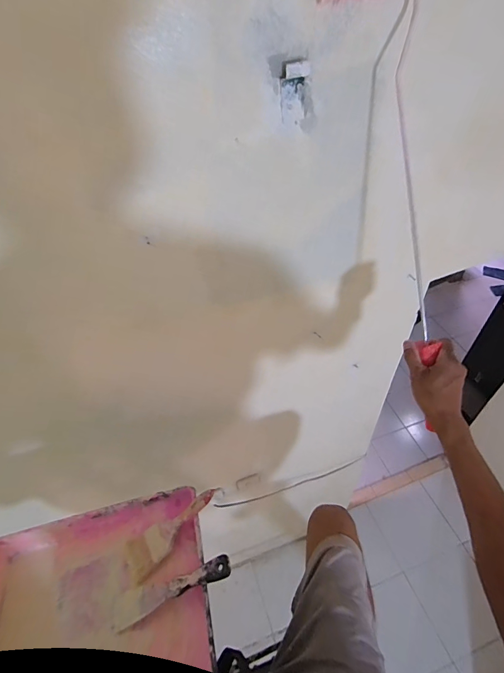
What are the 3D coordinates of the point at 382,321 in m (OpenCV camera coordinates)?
(0.334, -0.039, 0.893)

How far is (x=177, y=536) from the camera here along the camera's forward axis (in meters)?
0.588

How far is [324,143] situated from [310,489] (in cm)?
167.6

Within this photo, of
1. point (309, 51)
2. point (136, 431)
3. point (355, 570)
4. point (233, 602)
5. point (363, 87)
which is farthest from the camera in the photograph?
point (233, 602)

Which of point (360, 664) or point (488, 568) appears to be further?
point (360, 664)

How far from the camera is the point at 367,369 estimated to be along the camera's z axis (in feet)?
3.313

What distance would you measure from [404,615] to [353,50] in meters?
2.694

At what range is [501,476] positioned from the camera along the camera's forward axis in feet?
6.564

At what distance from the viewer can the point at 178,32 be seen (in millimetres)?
383

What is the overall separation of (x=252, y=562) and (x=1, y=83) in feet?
8.105

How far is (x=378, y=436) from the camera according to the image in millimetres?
2646

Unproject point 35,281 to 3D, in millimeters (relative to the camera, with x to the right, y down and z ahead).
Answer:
(-345, -88, 559)

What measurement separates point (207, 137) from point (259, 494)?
1.289 m

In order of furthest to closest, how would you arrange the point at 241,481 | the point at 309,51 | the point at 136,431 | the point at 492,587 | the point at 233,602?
the point at 233,602 > the point at 241,481 > the point at 136,431 > the point at 309,51 > the point at 492,587

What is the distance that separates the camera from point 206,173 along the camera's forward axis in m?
0.491

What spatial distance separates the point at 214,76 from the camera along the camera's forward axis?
0.421 m

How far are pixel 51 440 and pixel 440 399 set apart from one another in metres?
0.852

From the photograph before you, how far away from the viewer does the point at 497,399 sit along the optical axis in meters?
1.931

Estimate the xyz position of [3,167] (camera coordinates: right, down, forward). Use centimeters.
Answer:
(-31.5, -21.4, 44.4)

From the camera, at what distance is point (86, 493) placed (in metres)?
0.955

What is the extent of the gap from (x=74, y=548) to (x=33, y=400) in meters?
0.309

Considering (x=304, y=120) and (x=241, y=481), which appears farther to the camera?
(x=241, y=481)

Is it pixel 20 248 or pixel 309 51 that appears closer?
pixel 309 51
